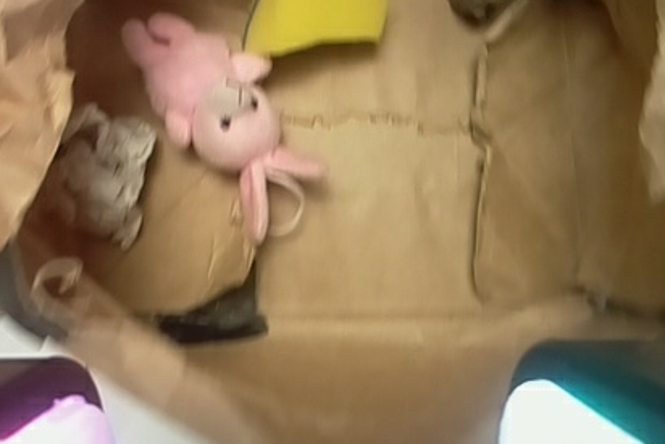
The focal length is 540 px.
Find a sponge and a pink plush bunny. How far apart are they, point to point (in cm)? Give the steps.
Sponge: at (312, 2), depth ≈ 22.6 cm
Pink plush bunny: at (200, 87), depth ≈ 22.4 cm
Gap across the image ≈ 6.0 cm
Depth gap = 22.6 - 22.4 = 0.2 cm
Total distance = √(gap across the image² + depth gap²) = √(6.0² + 0.2²) = 6.0 cm
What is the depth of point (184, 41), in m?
0.231
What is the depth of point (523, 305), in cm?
24.9
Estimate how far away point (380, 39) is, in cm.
26.1
